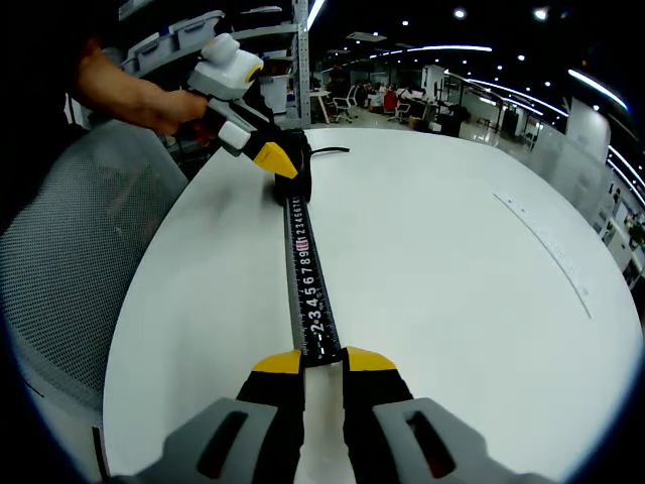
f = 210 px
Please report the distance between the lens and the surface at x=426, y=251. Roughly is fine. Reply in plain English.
Its depth is about 20 cm.
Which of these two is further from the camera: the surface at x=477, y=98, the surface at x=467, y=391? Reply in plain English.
I'd go with the surface at x=477, y=98.
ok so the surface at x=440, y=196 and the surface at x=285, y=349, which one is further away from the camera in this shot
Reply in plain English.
The surface at x=440, y=196 is the farther one.
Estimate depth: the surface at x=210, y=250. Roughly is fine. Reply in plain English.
Approximately 21 cm.
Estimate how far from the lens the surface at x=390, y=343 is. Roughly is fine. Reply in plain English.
About 14 cm.
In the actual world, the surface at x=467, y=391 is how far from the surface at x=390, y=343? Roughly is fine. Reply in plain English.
I get 7 cm.
